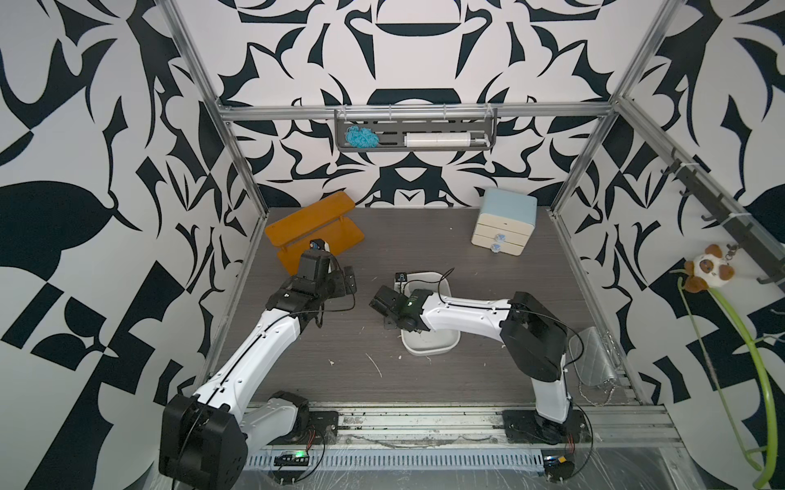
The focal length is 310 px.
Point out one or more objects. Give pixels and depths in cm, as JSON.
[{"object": "teal scrubber ball", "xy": [356, 135], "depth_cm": 92.1}, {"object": "white roll in rack", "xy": [411, 139], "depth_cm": 91.7}]
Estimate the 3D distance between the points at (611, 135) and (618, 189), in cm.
19.4
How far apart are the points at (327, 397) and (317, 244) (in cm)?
40.7
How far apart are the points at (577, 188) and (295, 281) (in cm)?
105.3
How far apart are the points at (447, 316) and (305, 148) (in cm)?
76.5
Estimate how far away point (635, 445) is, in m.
0.73
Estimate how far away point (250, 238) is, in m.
1.19
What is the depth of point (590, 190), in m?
1.06
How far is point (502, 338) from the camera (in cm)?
48.3
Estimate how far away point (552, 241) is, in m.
1.14
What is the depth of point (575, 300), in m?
0.96
